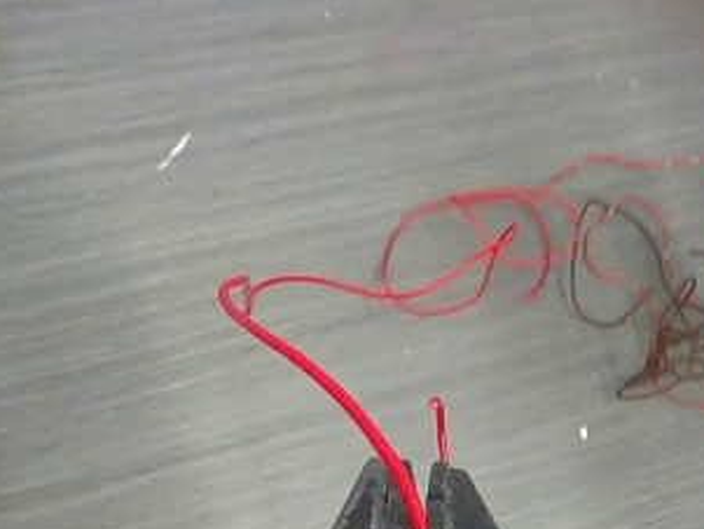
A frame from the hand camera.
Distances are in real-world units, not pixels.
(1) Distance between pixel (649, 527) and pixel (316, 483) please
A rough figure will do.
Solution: around 0.16 m
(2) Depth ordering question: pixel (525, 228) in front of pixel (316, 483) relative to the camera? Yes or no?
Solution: no
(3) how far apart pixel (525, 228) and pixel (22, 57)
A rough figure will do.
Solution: around 0.25 m
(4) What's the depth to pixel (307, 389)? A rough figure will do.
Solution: around 0.42 m
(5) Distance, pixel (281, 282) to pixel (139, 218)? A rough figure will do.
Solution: around 0.07 m
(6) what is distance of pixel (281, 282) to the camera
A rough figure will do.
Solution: around 0.44 m
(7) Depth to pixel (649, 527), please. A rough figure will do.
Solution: around 0.43 m
